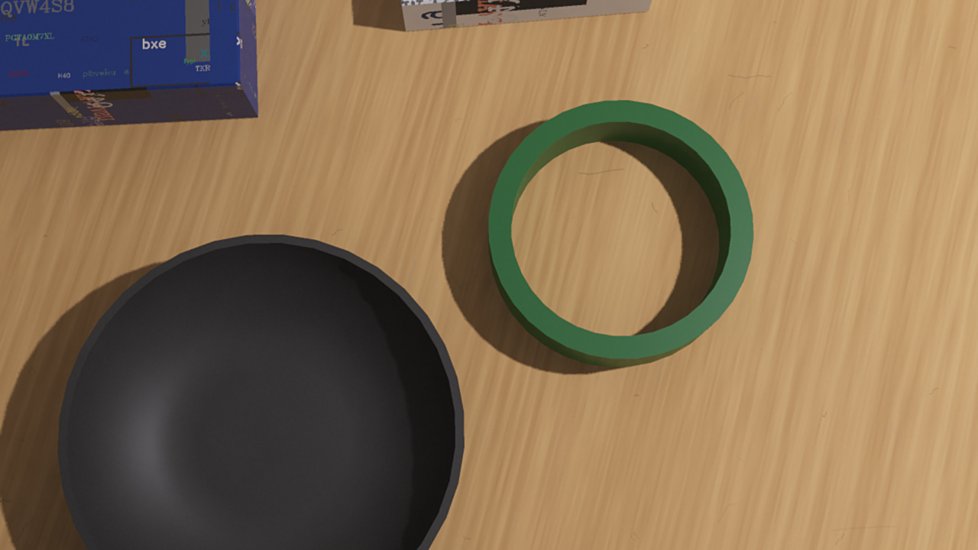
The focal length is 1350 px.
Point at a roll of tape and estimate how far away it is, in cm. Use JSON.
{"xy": [652, 135], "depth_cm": 48.3}
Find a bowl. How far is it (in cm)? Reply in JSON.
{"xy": [262, 407], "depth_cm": 47.6}
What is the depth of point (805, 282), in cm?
48.8
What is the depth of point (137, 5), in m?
0.467
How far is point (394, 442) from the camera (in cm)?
47.1
